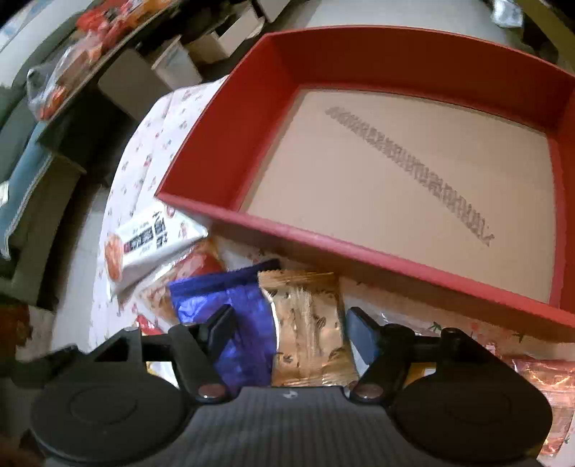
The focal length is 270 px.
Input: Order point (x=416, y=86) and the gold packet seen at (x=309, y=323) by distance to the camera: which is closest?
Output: Pretty sure it's the gold packet seen at (x=309, y=323).
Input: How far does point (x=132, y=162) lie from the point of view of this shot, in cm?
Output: 31.0 centimetres, roughly.
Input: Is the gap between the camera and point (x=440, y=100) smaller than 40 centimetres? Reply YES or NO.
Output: YES
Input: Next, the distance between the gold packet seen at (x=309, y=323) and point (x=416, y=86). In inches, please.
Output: ~8.4 inches
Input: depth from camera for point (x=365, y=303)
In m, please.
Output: 0.162 metres, roughly.
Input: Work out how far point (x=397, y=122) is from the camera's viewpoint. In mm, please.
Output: 192 millimetres from the camera.
